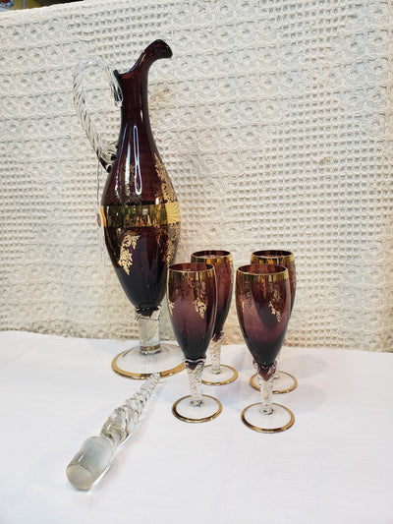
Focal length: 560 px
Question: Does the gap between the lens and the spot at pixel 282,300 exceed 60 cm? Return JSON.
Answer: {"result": false}

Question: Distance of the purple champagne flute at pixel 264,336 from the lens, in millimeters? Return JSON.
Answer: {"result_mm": 447}

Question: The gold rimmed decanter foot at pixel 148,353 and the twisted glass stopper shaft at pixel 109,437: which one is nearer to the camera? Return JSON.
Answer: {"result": "twisted glass stopper shaft"}

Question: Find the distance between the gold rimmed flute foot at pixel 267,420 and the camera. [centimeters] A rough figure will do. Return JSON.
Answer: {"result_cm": 46}

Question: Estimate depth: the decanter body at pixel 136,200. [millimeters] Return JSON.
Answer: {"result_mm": 544}

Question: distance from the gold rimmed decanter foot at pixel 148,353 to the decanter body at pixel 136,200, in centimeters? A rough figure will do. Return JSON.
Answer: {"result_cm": 17}

